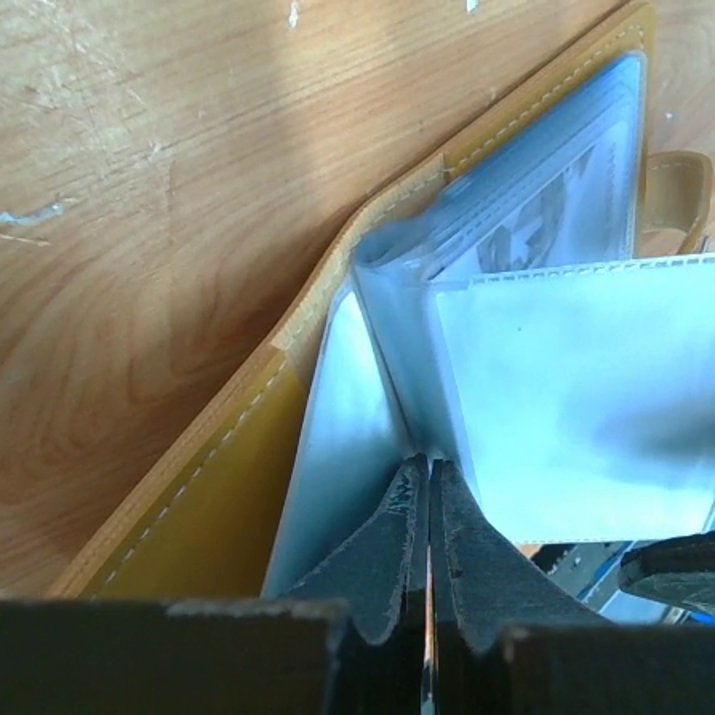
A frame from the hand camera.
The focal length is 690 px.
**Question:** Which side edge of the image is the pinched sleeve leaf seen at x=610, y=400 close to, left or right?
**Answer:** right

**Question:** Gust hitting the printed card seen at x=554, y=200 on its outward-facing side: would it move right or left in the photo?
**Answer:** left

